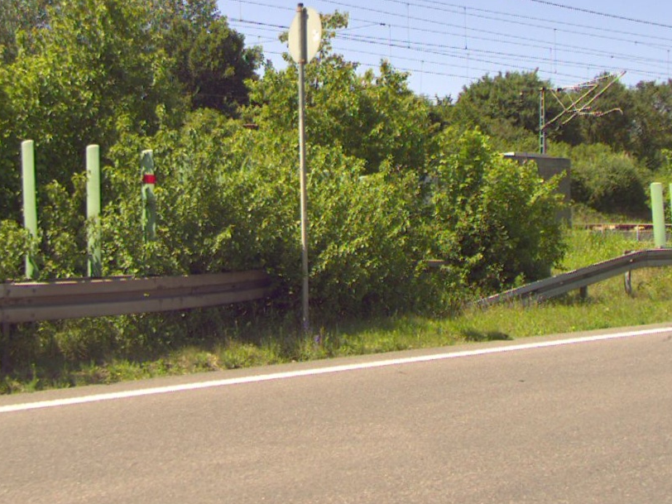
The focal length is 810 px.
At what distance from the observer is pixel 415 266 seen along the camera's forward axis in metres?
11.4

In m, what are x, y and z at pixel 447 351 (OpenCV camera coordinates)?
(1.00, 0.89, 8.09)

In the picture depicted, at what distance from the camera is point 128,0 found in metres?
10.6

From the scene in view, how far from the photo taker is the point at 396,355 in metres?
7.72

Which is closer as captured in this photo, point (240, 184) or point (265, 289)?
point (240, 184)

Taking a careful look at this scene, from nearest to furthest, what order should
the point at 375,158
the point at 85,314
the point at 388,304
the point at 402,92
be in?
the point at 85,314, the point at 388,304, the point at 375,158, the point at 402,92

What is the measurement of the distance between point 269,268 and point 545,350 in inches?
113

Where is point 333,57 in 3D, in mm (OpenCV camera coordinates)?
(-48, -3342, 14663)

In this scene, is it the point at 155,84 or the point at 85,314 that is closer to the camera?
the point at 85,314

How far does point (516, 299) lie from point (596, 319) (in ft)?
8.70

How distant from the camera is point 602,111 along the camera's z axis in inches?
2716

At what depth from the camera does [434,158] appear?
657 inches

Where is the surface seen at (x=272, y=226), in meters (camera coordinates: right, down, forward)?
(-0.68, -0.26, 8.65)

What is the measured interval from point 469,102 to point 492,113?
3.57m

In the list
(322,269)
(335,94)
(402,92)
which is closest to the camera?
(322,269)

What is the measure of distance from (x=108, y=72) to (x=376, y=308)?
459 centimetres

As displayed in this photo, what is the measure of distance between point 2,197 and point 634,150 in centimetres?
6728

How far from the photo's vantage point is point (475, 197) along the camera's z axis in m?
13.9

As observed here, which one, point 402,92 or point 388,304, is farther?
point 402,92

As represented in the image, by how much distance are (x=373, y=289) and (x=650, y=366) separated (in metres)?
4.11

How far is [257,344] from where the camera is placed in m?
7.77

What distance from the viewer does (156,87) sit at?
10121 mm

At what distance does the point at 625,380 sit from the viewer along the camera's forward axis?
7.22 metres
